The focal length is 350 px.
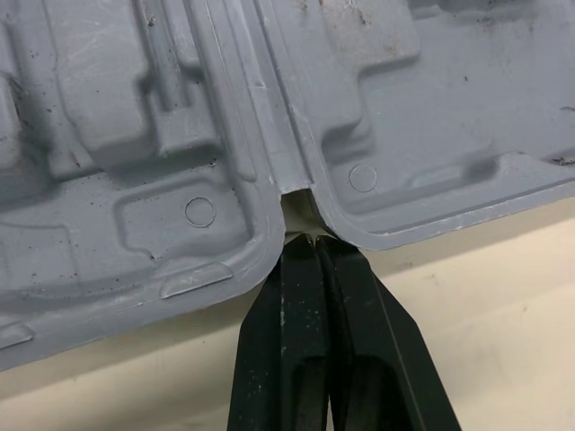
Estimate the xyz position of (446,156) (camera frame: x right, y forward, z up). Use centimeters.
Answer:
(4.8, 10.4, 1.8)

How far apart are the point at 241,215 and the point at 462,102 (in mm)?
77

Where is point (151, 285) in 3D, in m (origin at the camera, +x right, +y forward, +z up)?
(-0.029, 0.075, -0.015)

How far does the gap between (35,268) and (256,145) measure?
2.49 inches

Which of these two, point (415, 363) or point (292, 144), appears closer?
point (415, 363)

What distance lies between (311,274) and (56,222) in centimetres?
6.6

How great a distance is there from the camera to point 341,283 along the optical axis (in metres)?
0.07

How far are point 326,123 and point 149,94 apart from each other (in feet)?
0.15

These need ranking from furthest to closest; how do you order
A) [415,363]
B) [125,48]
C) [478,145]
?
[478,145] → [125,48] → [415,363]

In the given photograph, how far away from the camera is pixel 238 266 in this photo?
76 mm

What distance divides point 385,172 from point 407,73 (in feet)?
0.10

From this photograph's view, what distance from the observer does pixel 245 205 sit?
0.08m

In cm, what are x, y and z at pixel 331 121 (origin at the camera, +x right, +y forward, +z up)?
(1.2, 9.1, 2.5)

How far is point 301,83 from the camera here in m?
0.09

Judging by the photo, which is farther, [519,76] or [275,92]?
[519,76]

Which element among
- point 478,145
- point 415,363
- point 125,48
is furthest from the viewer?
point 478,145

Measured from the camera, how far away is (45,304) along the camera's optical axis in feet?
0.26

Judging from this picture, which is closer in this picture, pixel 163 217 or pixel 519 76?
pixel 163 217

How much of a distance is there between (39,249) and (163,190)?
34mm

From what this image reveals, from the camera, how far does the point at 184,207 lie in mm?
91

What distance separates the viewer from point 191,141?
0.09 metres

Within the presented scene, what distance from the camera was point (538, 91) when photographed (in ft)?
0.36

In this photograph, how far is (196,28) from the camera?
0.274 ft
